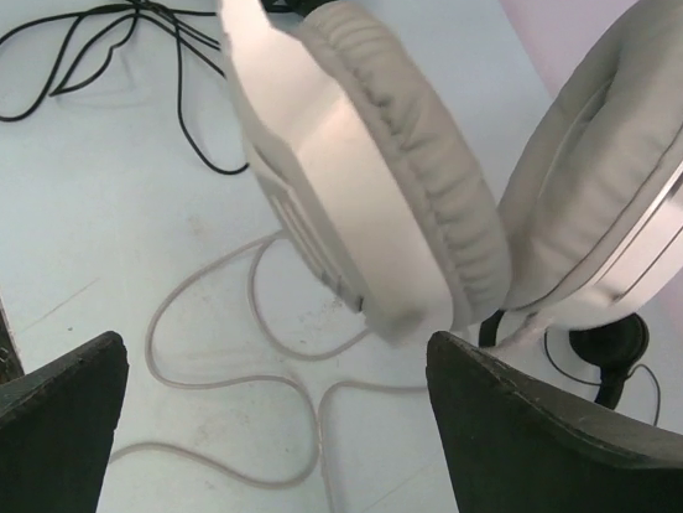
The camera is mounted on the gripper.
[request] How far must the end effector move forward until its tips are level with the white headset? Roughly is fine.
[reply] 39 millimetres.
